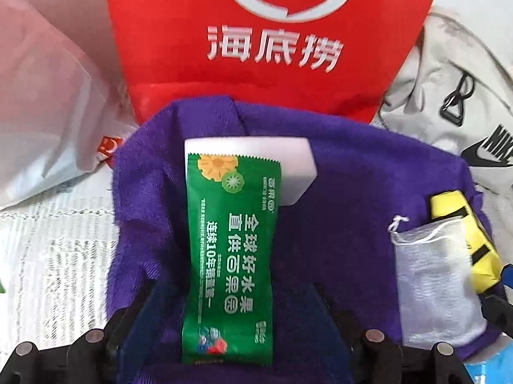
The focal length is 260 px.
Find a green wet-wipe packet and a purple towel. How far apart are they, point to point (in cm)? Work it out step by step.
Green wet-wipe packet: at (232, 193), depth ≈ 14.3 cm
Purple towel: at (331, 241), depth ≈ 18.9 cm
Gap across the image ≈ 8.1 cm
Depth gap = 18.9 - 14.3 = 4.6 cm
Straight-line distance = sqrt(gap across the image^2 + depth gap^2) = sqrt(8.1^2 + 4.6^2) = 9.3 cm
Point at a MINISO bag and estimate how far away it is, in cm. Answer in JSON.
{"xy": [39, 93], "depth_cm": 11.9}
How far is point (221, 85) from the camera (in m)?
0.18
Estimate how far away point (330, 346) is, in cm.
7.9
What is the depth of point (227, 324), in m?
0.14
